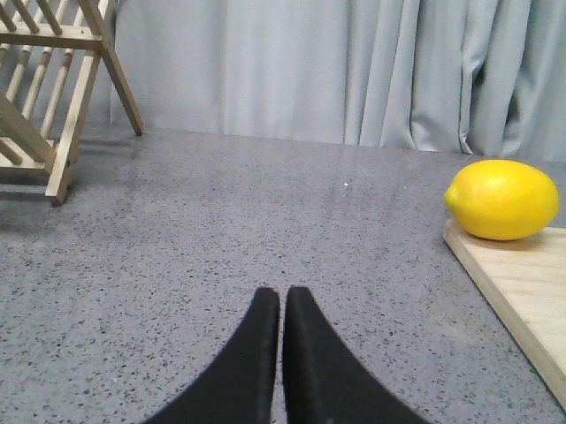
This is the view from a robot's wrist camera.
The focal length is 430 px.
Q: By how much, and which way, is the lemon at (501,199) off to the side of the gripper? No need to be exact. Write numbers in words.
A: seventeen centimetres right
Q: Would moving the gripper 10 centimetres in its pointing direction leave it still before the lemon at (501,199)?
A: yes
Q: How far are the fingers' ends from the wooden rack at (28,147)? No need to be exact. Write numbers in words.
A: thirty-four centimetres
